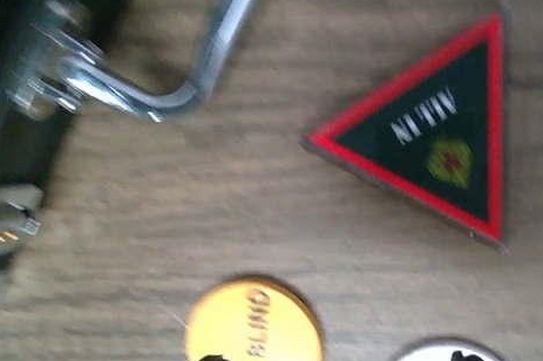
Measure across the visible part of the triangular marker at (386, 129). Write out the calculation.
Real size ≈ 5.5 cm
Endpoints: (316, 129), (504, 129)
Size in the image = 504 − 316 = 188 px
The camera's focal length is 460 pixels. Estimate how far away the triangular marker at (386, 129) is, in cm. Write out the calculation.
Depth = focal length × real size / size in the image = 460 × 5.5 / 188 = 13.5 cm
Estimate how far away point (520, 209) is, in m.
0.135
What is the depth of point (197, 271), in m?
0.158
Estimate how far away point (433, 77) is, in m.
0.125
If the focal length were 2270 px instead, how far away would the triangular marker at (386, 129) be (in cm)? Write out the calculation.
Depth = focal length × real size / size in the image = 2270 × 5.5 / 188 = 66.4 cm
